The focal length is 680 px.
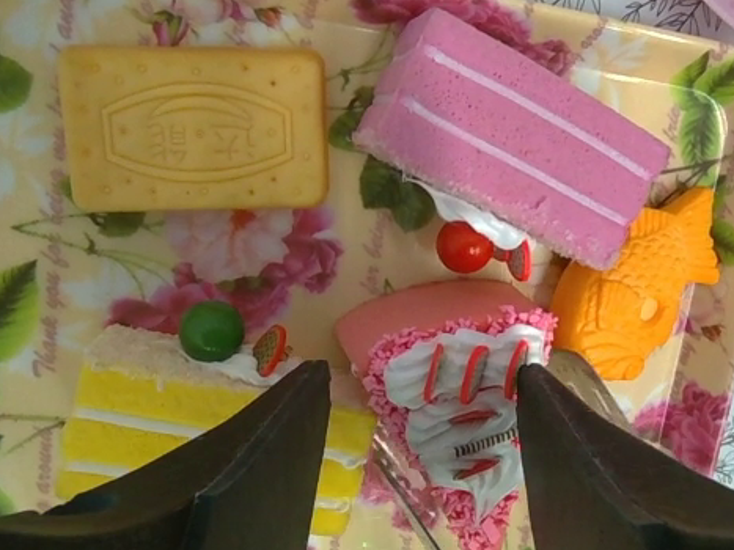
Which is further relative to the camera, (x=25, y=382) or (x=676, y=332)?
(x=676, y=332)

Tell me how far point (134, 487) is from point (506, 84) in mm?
107

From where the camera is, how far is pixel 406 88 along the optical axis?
0.140m

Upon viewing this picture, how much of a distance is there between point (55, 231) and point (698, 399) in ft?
0.594

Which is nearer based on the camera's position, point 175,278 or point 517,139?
point 517,139

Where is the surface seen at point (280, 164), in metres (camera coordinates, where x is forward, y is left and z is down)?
(0.157, 0.019, -0.025)

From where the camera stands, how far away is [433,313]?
0.150 meters

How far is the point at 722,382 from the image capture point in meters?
0.189

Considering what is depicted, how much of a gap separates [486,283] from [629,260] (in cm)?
3.9

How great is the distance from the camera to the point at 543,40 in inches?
6.38

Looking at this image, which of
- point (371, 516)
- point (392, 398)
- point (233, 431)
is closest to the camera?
point (233, 431)

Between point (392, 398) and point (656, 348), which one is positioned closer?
point (392, 398)

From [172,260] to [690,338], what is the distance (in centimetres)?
14.9

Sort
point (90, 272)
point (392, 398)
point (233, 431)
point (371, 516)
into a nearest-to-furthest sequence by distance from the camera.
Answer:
point (233, 431), point (392, 398), point (90, 272), point (371, 516)

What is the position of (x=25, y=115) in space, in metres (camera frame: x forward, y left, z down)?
(0.157, 0.075, -0.035)

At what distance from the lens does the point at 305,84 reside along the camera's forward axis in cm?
15.5

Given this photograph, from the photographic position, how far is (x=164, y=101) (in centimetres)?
15.2

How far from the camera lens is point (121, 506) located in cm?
7.4

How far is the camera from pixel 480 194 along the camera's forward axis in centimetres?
14.8

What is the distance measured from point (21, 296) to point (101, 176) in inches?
1.44

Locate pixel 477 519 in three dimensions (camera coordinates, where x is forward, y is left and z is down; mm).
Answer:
(147, -25, 54)

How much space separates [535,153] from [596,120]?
0.016m

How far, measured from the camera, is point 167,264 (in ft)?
0.549
